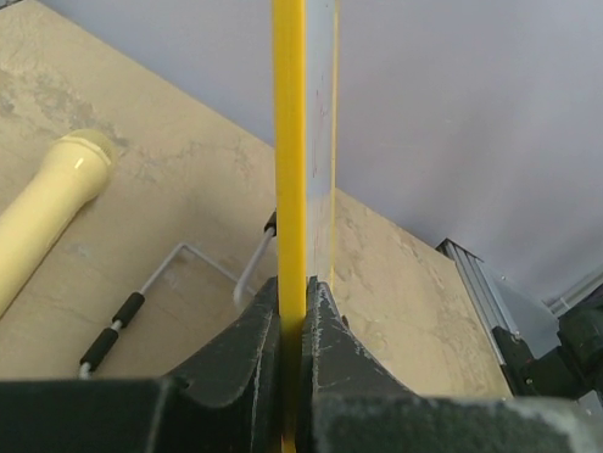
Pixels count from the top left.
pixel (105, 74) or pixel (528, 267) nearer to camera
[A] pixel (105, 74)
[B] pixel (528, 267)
[A]
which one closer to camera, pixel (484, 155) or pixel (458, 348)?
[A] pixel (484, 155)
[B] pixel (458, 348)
[B]
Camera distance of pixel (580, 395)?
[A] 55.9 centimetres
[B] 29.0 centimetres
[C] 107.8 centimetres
[A]
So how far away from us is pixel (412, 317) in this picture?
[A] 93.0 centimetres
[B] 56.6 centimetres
[B]
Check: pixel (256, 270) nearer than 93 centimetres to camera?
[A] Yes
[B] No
[A]
